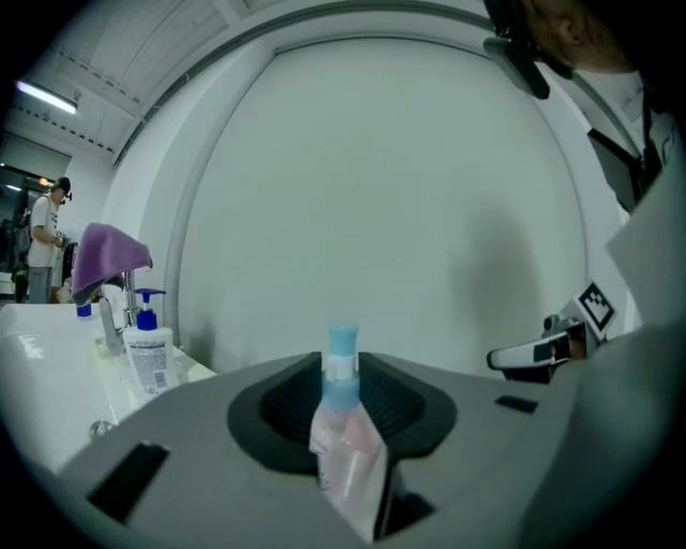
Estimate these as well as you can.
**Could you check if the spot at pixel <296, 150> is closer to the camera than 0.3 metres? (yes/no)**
No.

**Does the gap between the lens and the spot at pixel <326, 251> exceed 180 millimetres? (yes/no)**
Yes.

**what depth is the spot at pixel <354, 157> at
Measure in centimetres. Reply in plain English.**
The distance from the camera to the spot at pixel <354, 157> is 37.5 centimetres.

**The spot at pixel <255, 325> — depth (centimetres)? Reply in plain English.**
The estimated depth of the spot at pixel <255, 325> from the camera is 39.0 centimetres.

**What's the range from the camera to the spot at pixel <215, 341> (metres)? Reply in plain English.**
From the lens, the spot at pixel <215, 341> is about 0.406 metres away.

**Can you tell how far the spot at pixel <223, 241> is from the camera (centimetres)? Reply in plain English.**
The z-distance from the camera to the spot at pixel <223, 241> is 42.1 centimetres.

